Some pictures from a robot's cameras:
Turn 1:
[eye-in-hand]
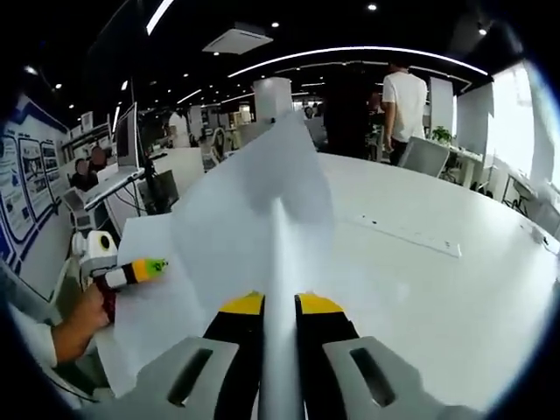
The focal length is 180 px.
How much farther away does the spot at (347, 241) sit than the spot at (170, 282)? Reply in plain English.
Close to 0.120 m.
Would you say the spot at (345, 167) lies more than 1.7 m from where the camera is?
no
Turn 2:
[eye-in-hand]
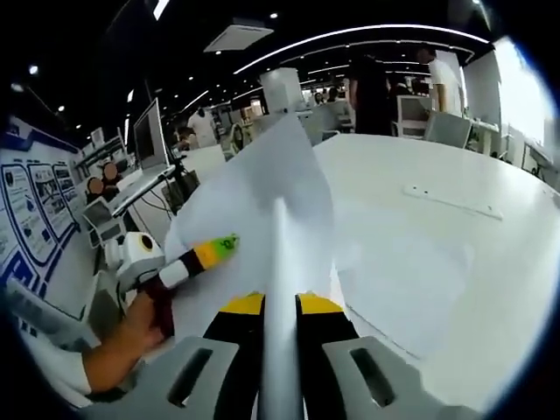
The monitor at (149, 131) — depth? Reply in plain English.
It's about 0.501 m away.
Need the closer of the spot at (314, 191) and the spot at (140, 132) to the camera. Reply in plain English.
The closer one is the spot at (314, 191).
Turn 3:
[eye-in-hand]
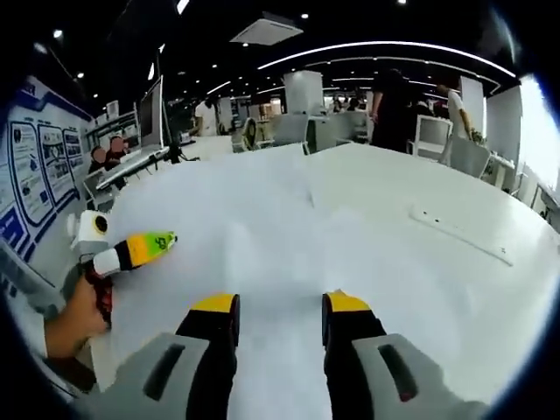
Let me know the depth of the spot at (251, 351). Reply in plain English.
That's 0.140 m.
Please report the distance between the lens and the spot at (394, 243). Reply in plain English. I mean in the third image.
About 0.246 m from the camera.
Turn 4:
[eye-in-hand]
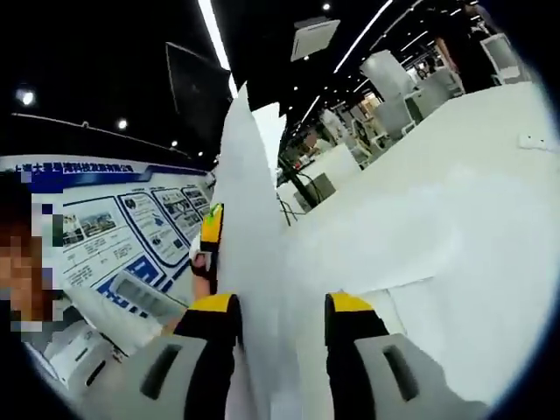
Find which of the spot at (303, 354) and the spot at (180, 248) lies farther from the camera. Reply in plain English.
the spot at (180, 248)
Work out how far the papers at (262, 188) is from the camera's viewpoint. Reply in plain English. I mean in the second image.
I'd estimate 0.168 m.
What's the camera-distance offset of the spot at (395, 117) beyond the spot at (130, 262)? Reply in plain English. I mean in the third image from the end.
Just about 1.464 m.
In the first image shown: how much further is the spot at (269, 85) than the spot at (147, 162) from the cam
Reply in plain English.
Estimated 4.915 m.
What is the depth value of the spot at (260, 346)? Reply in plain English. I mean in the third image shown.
That's 0.145 m.
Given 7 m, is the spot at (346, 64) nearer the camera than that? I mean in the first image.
yes
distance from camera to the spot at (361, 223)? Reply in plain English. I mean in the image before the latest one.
Estimated at 0.300 m.
